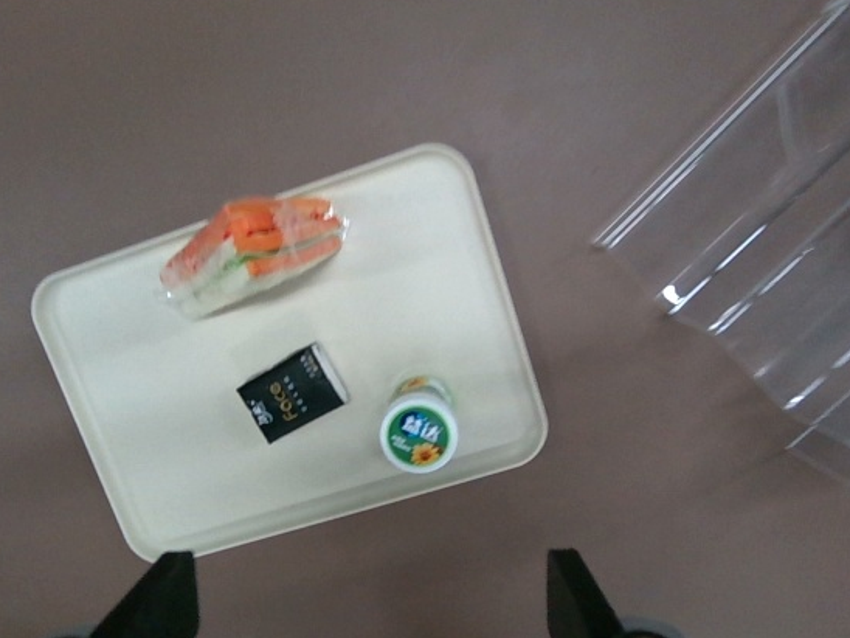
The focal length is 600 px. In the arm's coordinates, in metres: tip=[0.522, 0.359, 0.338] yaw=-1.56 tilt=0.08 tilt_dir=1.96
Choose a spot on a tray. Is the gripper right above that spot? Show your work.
Tray: pixel (112, 412)
Where the gripper would land: (434, 350)
Offset right in the picture ~ -0.279 m
Offset up in the picture ~ -0.051 m
Picture right, in the arm's axes = (cos(yaw), sin(yaw)) = (cos(-1.56), sin(-1.56)) = (0.011, -1.000)
Picture up, in the arm's axes = (-sin(yaw), cos(yaw)) = (1.000, 0.011)
Move = offset right * picture right + offset up * picture up = -0.279 * (0.011, -1.000) + (-0.051) * (1.000, 0.011) = (-0.054, 0.278) m
Target = tip + move = (0.522, 0.359) + (-0.054, 0.278) = (0.468, 0.637) m
Length of the move = sqrt((-0.054)**2 + 0.278**2) = 0.283 m
Lined up (within 0.02 m)? 0.283 >= 0.02, so no
